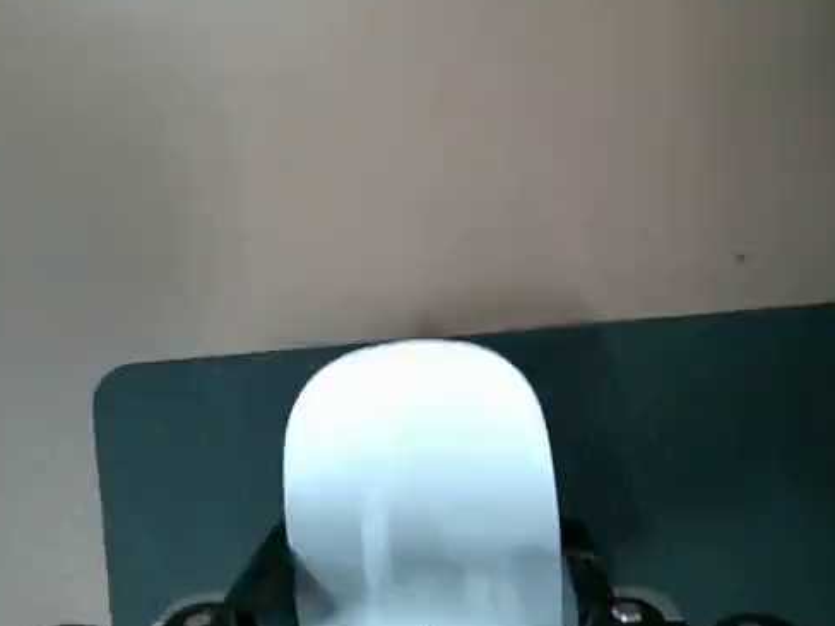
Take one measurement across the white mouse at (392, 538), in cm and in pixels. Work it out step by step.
True size ≈ 5.7 cm
Edge pixels: (291, 551), (558, 519)
Size in the image = √((558 - 291)² + (551 - 519)²) = 269 px
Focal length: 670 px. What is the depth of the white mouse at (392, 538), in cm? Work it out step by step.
Distance from the camera = focal length · true size / size in the image = 670 · 5.7 / 269 = 14.2 cm
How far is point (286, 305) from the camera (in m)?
0.176
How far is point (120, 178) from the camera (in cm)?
18.1
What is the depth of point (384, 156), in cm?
17.4
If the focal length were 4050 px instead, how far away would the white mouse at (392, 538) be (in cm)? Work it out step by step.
Distance from the camera = focal length · true size / size in the image = 4050 · 5.7 / 269 = 85.8 cm
